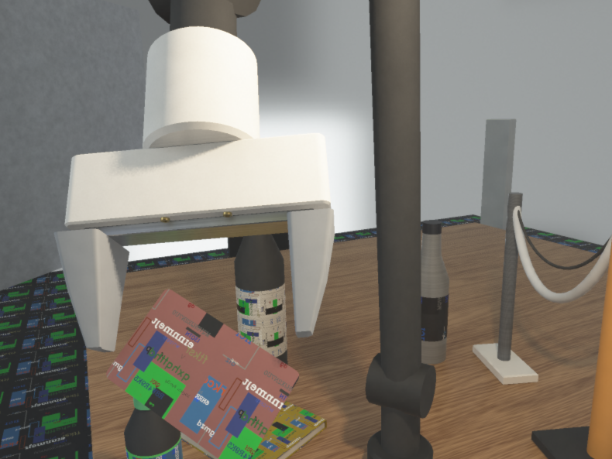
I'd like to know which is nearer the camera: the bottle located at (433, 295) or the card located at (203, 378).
Of the bottle located at (433, 295) and the card located at (203, 378), the shallower in depth is the card.
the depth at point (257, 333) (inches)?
Seen from the camera, point (257, 333) lies at a depth of 29.3 in.
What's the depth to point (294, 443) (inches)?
Point (294, 443) appears at a camera distance of 23.7 in.
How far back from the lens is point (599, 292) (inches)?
In this image, the depth of point (599, 292) is roughly 43.4 in.
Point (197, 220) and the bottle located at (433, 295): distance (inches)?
The real-world distance between point (197, 220) and the bottle located at (433, 295) is approximately 23.0 in.
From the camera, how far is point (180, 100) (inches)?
From the viewpoint of this photo, point (180, 100) is 10.5 in away.
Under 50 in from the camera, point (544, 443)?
Yes
